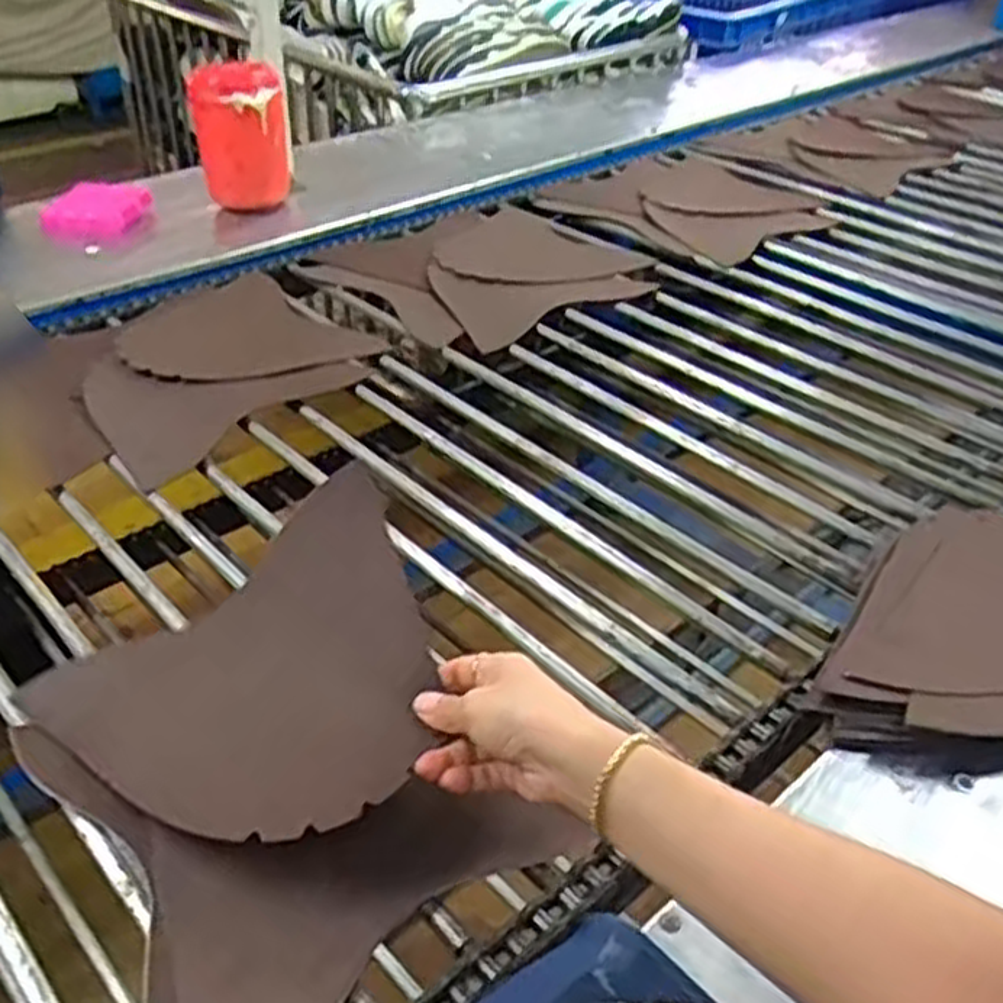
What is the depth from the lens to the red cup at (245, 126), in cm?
125.6
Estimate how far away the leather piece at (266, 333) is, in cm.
102.6
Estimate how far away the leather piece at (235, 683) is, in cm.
60.2
